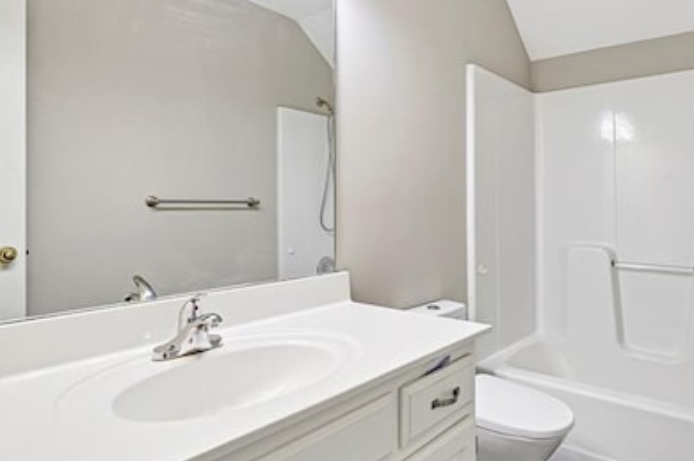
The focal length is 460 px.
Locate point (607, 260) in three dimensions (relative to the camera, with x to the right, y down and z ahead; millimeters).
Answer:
(1447, 166, 2358)

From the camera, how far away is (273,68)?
4.60ft

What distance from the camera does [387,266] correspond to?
1.71 metres

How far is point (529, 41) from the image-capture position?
8.26ft

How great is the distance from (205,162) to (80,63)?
336 millimetres

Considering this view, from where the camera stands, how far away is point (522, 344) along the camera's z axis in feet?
7.83

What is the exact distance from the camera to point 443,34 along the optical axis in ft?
6.31

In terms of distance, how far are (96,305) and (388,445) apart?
685 mm

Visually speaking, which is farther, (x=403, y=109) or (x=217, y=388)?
(x=403, y=109)

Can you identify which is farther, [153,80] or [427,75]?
[427,75]

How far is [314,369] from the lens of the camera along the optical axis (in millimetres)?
1095

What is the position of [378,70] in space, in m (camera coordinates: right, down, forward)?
(0.12, -0.59, 1.66)

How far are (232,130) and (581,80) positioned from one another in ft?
6.89

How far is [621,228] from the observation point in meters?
2.34

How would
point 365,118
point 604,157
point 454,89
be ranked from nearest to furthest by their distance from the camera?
point 365,118 → point 454,89 → point 604,157

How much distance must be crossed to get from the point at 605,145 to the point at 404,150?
1.37m

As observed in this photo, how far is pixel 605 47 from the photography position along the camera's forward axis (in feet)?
7.64

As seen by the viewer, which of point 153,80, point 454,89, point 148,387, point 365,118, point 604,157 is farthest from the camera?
point 604,157

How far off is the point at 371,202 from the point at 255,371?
740 millimetres

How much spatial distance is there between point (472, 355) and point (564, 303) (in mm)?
1691

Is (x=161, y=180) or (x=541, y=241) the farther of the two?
(x=541, y=241)

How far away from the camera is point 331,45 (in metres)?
1.52

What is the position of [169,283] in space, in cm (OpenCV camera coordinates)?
(-41, 12, 120)
